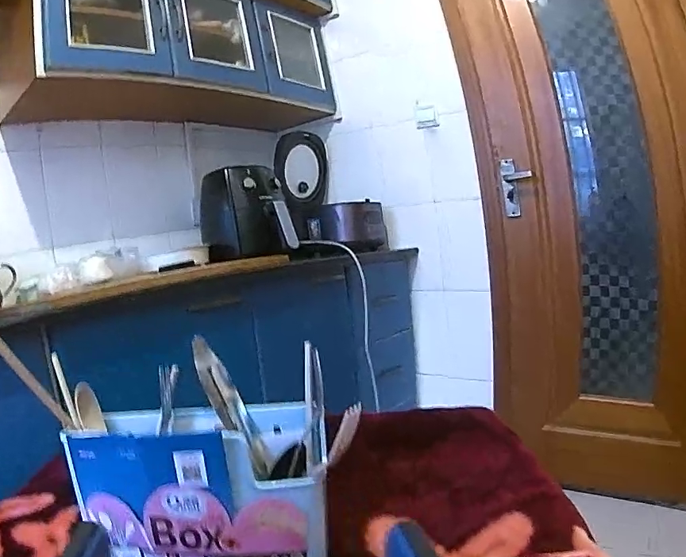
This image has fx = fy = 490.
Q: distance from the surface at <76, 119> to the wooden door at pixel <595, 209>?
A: About 5.0 feet, straight-line.
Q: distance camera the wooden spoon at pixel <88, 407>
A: Looks like 1.1 feet.
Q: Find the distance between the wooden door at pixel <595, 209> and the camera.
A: I'd say 4.3 feet.
